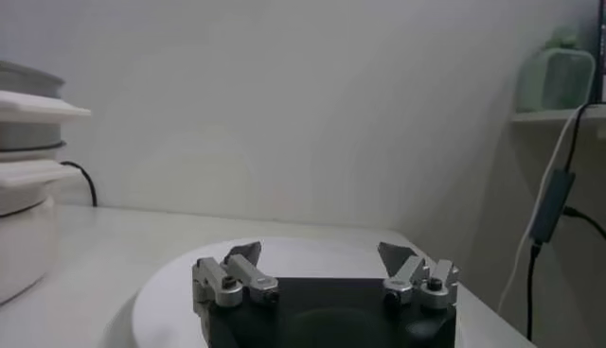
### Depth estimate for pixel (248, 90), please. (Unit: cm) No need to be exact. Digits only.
61

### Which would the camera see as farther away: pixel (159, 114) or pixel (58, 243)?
pixel (159, 114)

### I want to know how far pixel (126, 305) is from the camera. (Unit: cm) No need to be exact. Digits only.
32

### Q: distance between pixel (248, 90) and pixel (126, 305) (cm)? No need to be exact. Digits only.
43

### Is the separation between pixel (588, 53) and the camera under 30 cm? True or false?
False

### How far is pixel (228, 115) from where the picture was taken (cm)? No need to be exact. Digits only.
62

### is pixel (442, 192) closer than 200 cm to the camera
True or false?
True

